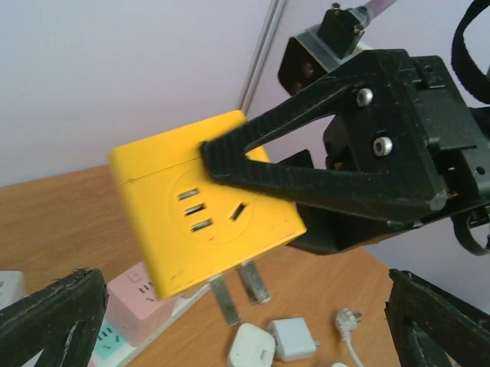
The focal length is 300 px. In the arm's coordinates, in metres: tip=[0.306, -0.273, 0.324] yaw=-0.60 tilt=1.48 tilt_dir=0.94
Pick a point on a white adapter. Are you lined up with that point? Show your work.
White adapter: at (254, 345)
Where the gripper would land if lowered vertically: below the picture
Gap right in the picture ≈ 0.109 m
Gap up in the picture ≈ 0.159 m
Picture right, in the arm's axes = (cos(yaw), sin(yaw)) = (cos(-0.60), sin(-0.60)) = (0.825, -0.565)
Picture up, in the arm's axes = (-sin(yaw), cos(yaw)) = (0.565, 0.825)
Move = gap right × picture right + gap up × picture up = 0.109 × (0.825, -0.565) + 0.159 × (0.565, 0.825) = (0.180, 0.070) m
Target = tip + move = (0.306, -0.273) + (0.180, 0.070) = (0.486, -0.203) m
Distance to move = √(0.180² + 0.070²) = 0.193 m
Lined up (within 0.02 m)? 0.193 ≥ 0.02, so no
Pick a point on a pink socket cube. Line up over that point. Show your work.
Pink socket cube: at (135, 311)
Where the gripper would land if lowered vertically: below the picture
Gap right in the picture ≈ -0.048 m
Gap up in the picture ≈ 0.126 m
Picture right, in the arm's axes = (cos(yaw), sin(yaw)) = (cos(-0.60), sin(-0.60)) = (0.825, -0.565)
Picture up, in the arm's axes = (-sin(yaw), cos(yaw)) = (0.565, 0.825)
Move = gap right × picture right + gap up × picture up = -0.048 × (0.825, -0.565) + 0.126 × (0.565, 0.825) = (0.032, 0.131) m
Target = tip + move = (0.306, -0.273) + (0.032, 0.131) = (0.338, -0.142) m
Distance to move = √(0.032² + 0.131²) = 0.135 m
Lined up before moving (within 0.02 m)? 0.135 ≥ 0.02, so no
